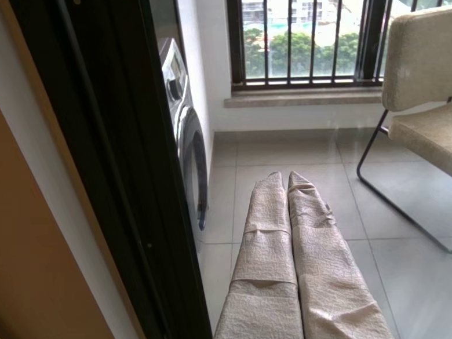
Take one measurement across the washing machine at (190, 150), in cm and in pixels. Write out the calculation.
True size ≈ 63.9 cm
Edge pixels: (169, 38), (205, 222)
Size in pixels = √((205 - 169)² + (222 - 38)²) = 187 px
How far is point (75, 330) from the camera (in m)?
0.624
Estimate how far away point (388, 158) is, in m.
2.057
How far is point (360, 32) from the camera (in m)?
1.998
